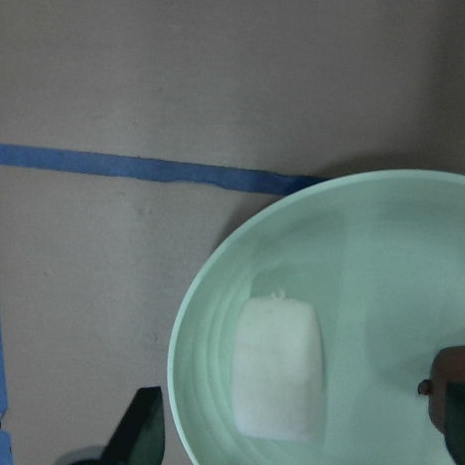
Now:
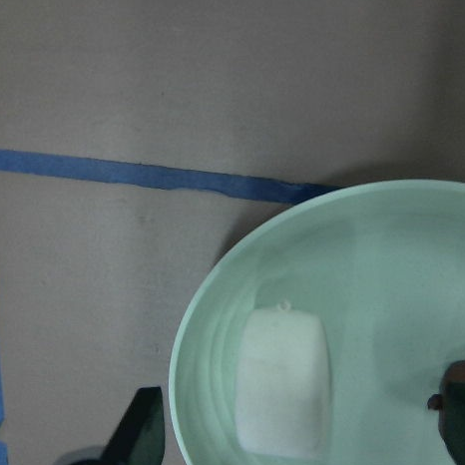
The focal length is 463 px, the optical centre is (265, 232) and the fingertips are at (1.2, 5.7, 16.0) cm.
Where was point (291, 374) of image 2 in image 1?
[284, 359]
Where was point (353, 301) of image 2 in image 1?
[345, 290]
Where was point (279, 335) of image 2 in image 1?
[273, 322]
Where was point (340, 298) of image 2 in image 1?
[333, 287]
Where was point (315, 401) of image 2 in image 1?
[307, 385]
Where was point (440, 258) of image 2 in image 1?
[430, 248]
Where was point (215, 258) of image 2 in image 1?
[211, 249]
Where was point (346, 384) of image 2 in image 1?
[339, 371]
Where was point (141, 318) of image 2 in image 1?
[140, 308]
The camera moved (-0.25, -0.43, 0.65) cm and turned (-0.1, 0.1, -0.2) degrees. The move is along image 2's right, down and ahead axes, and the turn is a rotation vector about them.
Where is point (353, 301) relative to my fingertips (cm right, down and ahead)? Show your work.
Match in image 1: (345, 290)
Lens distortion: small
With the camera's turn undone = (345, 290) rotated by (0.1, -0.1, 0.2) degrees = (344, 289)
Shift in y = 289 - 301 = -12 px
Pixels from centre = 289 - 232 = 57 px
Depth = (focal length * move down - pixels from centre * move ahead) / shift = (463 * (-0.43) - 57 * 0.65) / (-12) = (-199.09 - 37.05) / (-12) = -236.14 / (-12) = 19.7 cm
Right of the camera = (x - centre x) * depth / focal length = (353 - 265) * 19.7 / 463 = 3.7 cm
Down from the camera = (y - centre y) * depth / focal length = (301 - 232) * 19.7 / 463 = 2.9 cm
Offset = (right, down, depth) - fingertips = (3.7, 2.9, 19.7) - (1.2, 5.7, 16.0) = (2.5, -2.8, 3.7) cm
If I closed now, would that point be between the fingertips? no
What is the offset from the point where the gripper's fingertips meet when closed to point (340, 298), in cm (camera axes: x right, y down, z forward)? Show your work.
Match in image 1: (333, 287)
Lens distortion: small
With the camera's turn undone = (333, 287) rotated by (0.1, -0.1, 0.2) degrees = (332, 286)
Shift in y = 286 - 298 = -12 px
Pixels from centre = 286 - 232 = 54 px
Depth = (focal length * move down - pixels from centre * move ahead) / shift = (463 * (-0.43) - 54 * 0.65) / (-12) = (-199.09 - 35.1) / (-12) = -234.19 / (-12) = 19.5 cm
Right of the camera = (x - centre x) * depth / focal length = (340 - 265) * 19.5 / 463 = 3.2 cm
Down from the camera = (y - centre y) * depth / focal length = (298 - 232) * 19.5 / 463 = 2.8 cm
Offset = (right, down, depth) - fingertips = (3.2, 2.8, 19.5) - (1.2, 5.7, 16.0) = (2.0, -2.9, 3.5) cm
If I closed now, would that point be between the fingertips? no
